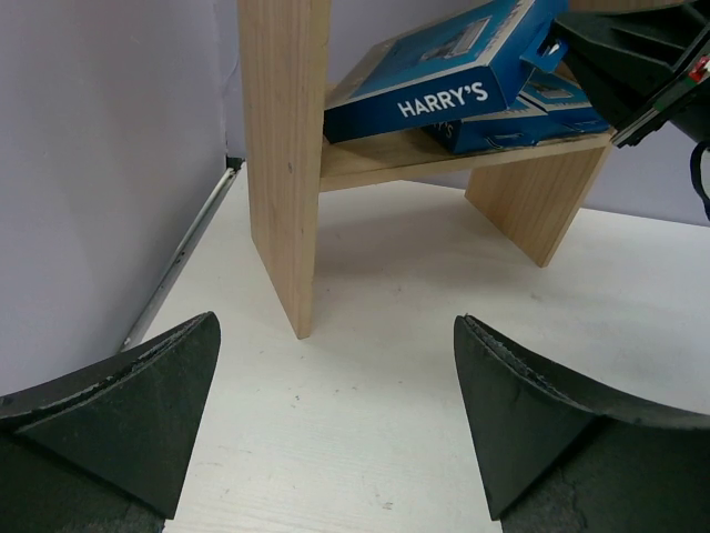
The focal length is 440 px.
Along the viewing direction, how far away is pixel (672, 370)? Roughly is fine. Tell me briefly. Pixel (672, 370) is at a depth of 21 inches.
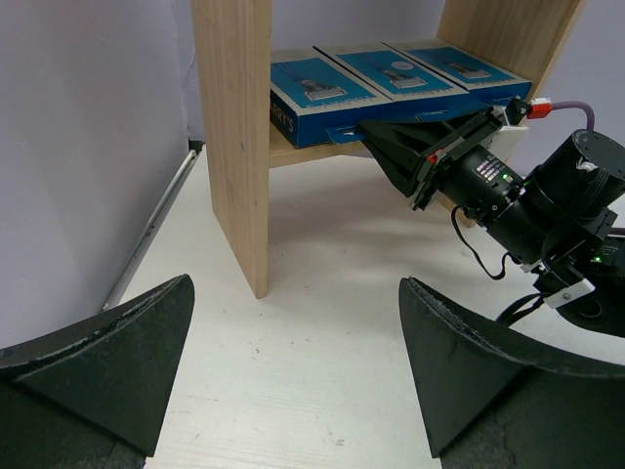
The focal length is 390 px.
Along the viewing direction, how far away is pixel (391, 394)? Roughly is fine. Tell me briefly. Pixel (391, 394) is at a depth of 17 inches.
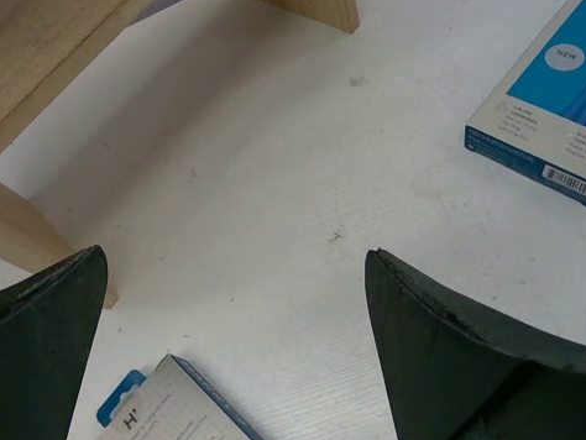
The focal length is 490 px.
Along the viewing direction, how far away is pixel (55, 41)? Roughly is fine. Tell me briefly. Pixel (55, 41) is at a depth of 12 inches.
